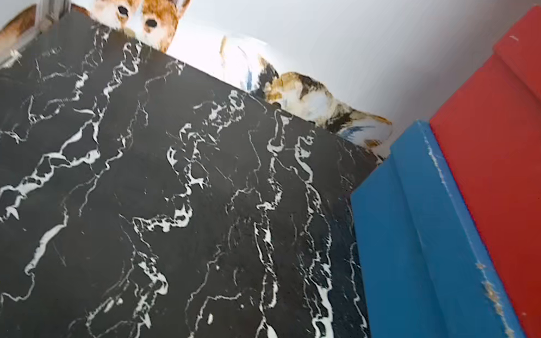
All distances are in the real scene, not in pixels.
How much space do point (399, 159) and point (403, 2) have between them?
21.0cm

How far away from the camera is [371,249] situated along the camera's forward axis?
422mm

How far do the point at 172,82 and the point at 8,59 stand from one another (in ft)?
0.665

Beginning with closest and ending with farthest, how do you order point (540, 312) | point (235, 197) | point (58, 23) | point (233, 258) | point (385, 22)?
point (540, 312) < point (233, 258) < point (235, 197) < point (58, 23) < point (385, 22)

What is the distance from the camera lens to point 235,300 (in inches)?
12.39

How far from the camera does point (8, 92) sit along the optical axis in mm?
321

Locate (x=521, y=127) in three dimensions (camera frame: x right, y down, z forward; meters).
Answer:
(0.177, -0.029, 0.333)

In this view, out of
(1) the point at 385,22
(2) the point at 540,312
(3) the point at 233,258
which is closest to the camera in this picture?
(2) the point at 540,312

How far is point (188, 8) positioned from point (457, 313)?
0.456 m

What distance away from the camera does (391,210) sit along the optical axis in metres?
0.418

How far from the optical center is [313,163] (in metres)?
0.513

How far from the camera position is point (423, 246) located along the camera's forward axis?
354 millimetres

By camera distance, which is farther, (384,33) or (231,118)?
(384,33)

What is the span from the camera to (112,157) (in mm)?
340

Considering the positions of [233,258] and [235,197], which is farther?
[235,197]

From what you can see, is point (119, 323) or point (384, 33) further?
point (384, 33)

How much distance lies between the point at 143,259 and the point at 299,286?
0.497 feet

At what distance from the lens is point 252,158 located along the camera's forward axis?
455 mm

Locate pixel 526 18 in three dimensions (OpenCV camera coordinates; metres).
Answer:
(0.200, -0.116, 0.370)

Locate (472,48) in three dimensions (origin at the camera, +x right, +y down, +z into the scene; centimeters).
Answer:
(24.7, -14.6, 56.2)

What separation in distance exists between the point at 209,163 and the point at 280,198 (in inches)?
3.54

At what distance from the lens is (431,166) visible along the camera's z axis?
0.385m

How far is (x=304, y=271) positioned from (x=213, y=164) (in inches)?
5.52
